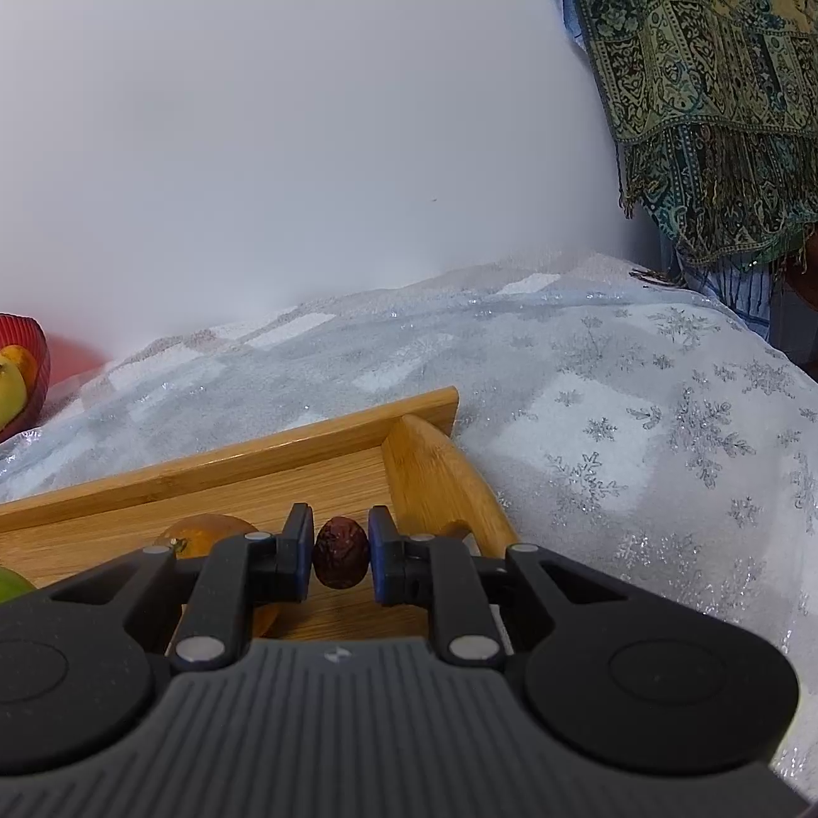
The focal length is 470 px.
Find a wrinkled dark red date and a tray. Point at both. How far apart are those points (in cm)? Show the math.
Wrinkled dark red date: pixel (343, 546), depth ≈ 12.5 cm
Tray: pixel (395, 455), depth ≈ 21.7 cm
Gap in the image plane ≈ 2.9 cm
Depth gap = 21.7 - 12.5 = 9.2 cm
Distance = sqrt(gap in the image plane^2 + depth gap^2) = sqrt(2.9^2 + 9.2^2) = 9.6 cm
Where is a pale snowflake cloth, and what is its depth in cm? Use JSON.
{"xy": [644, 438], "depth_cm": 19.9}
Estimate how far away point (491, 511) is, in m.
0.145
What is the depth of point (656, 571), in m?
0.142
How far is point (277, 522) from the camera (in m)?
0.211
